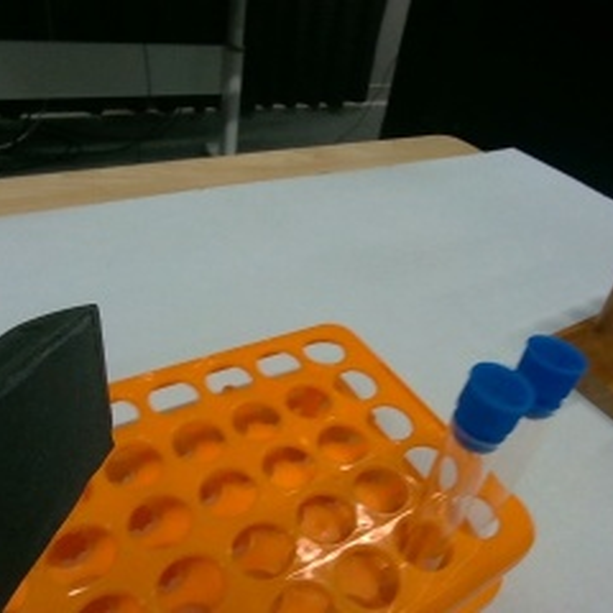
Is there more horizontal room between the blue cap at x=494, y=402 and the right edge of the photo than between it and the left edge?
no
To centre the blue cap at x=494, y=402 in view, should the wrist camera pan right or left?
right
